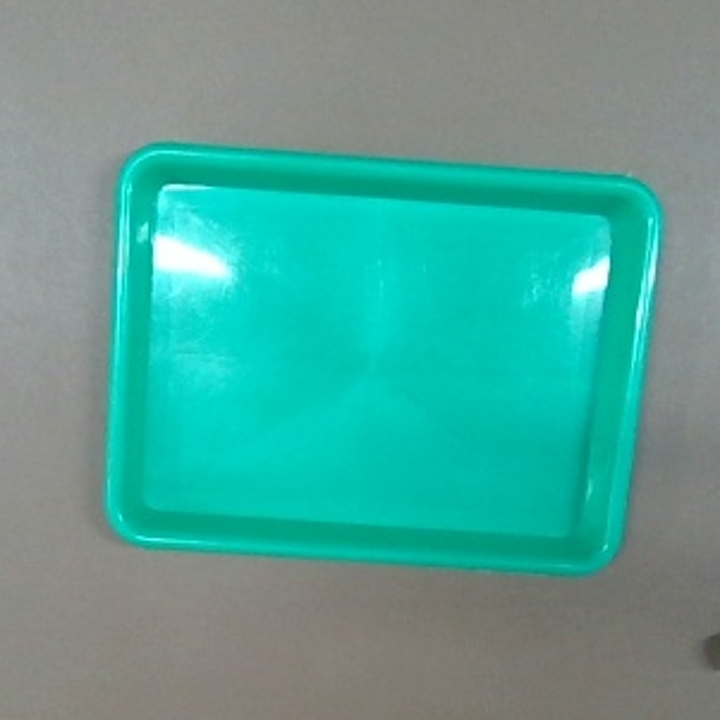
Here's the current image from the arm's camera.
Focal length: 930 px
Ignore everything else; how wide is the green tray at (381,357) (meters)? 0.335 meters
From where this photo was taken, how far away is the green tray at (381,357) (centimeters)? 60.8 centimeters
